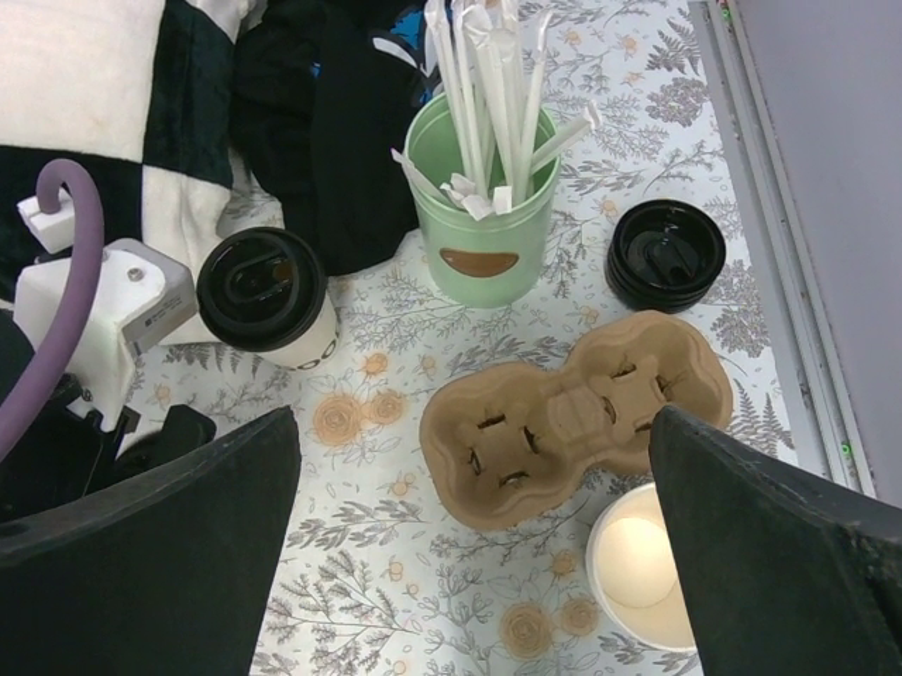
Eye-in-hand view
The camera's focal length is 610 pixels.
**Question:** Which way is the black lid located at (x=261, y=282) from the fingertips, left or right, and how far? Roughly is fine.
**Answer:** Looks like 15 centimeters left.

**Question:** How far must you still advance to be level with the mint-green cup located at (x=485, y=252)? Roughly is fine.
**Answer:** About 25 centimeters, forward only.

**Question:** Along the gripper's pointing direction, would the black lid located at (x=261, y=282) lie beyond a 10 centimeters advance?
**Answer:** yes

